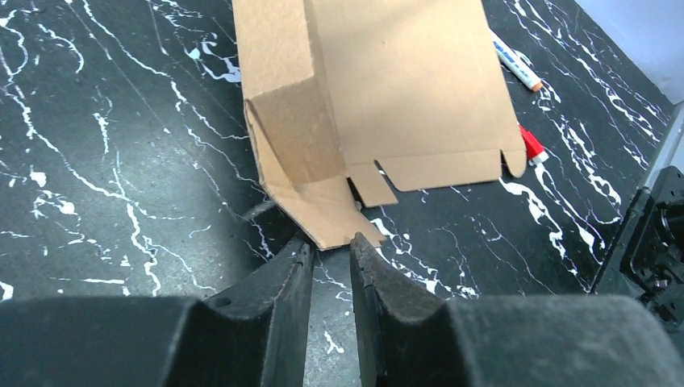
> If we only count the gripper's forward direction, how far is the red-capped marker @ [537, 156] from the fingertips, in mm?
161mm
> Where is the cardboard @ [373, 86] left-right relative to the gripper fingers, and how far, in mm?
Right by 34mm
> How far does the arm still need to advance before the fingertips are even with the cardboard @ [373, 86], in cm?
17.5cm
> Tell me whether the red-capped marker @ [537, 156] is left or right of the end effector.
Right
